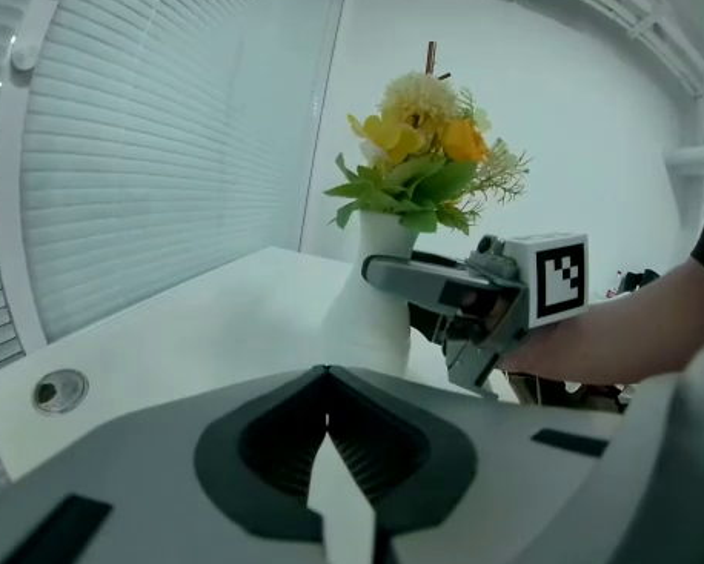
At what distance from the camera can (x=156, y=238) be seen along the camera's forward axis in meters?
0.34

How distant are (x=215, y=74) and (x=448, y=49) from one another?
1575 millimetres

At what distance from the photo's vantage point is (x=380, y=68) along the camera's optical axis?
1.09m

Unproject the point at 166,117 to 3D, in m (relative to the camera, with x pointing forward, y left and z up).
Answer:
(0.267, 0.323, 0.284)

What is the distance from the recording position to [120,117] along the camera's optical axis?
0.19m

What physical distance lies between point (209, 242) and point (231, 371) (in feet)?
1.21

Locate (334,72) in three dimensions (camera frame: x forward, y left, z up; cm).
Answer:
(95.7, 6.5, 112.9)

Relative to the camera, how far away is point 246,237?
0.66 m

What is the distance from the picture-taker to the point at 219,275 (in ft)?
1.63

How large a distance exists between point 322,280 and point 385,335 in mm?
389

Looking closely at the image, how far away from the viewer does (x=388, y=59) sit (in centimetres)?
106.8

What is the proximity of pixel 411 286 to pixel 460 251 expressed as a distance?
1401mm

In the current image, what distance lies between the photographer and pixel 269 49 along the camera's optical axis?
45.3 cm

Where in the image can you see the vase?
(371,297)

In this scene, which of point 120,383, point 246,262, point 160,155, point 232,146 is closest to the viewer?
point 120,383

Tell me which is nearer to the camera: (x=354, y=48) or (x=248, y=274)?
(x=248, y=274)

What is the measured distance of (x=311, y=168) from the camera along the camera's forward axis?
107.6 centimetres

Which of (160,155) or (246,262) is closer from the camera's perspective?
(160,155)
